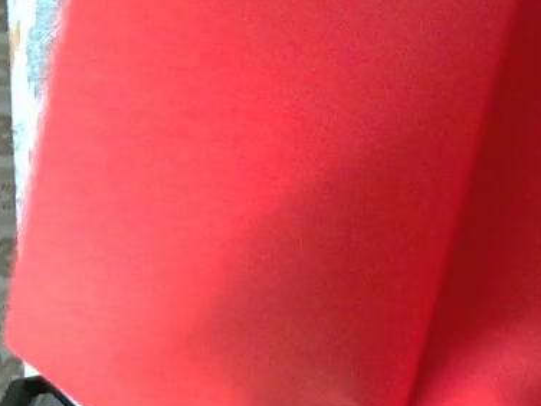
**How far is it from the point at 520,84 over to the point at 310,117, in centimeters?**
~4.1 cm

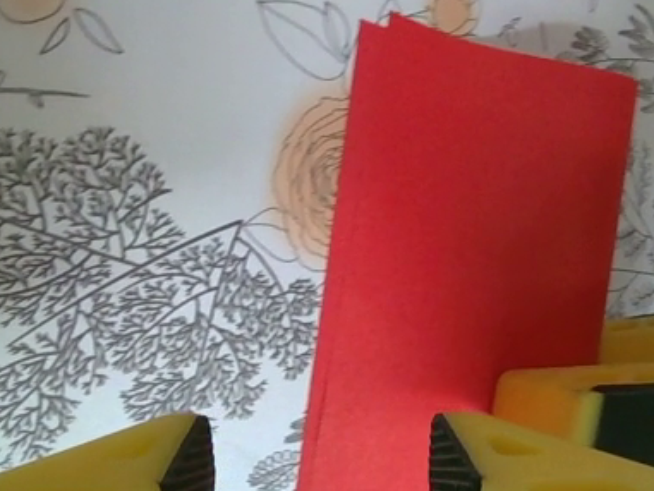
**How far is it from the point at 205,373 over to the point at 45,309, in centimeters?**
~3.7 cm

